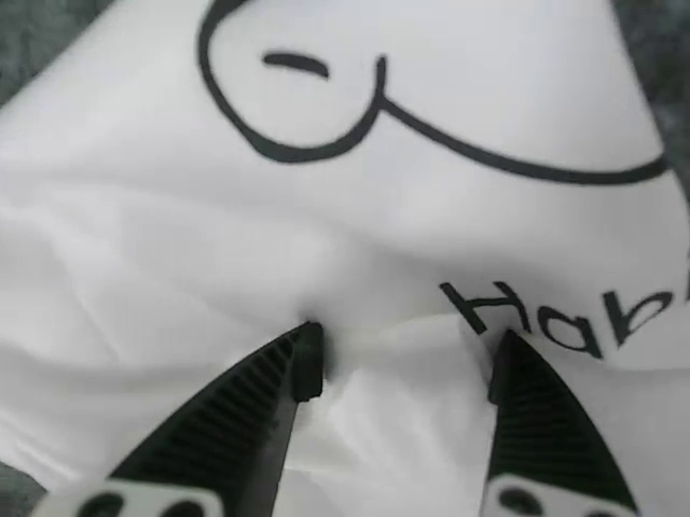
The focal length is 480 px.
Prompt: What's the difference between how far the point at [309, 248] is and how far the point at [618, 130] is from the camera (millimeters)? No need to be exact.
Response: 20 millimeters

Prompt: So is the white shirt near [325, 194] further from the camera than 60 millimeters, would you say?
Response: yes

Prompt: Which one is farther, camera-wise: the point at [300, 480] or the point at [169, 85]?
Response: the point at [300, 480]

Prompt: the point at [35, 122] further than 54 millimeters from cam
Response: yes

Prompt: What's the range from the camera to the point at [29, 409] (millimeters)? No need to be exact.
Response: 150 millimeters

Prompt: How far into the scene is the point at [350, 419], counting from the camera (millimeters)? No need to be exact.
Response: 140 millimeters

